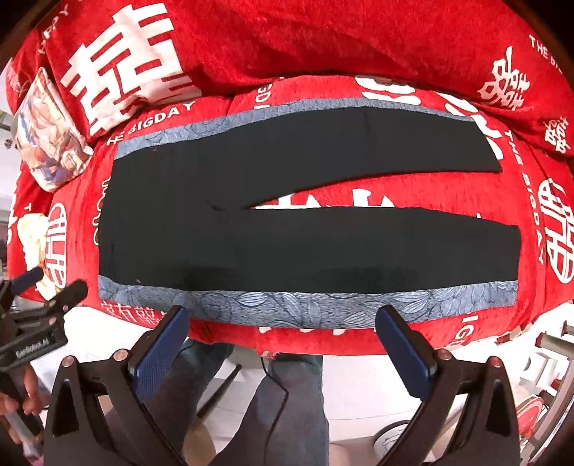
Q: does the spot at column 141, row 276 sit further than 0.18 metres away from the lens
Return a boolean.
A: True
Q: Give an estimate of the distance between the spot at column 141, row 276 and the spot at column 310, row 334.
A: 0.295 metres
Q: How far is the spot at column 394, row 105 from me, looking through this camera?
A: 0.301 metres
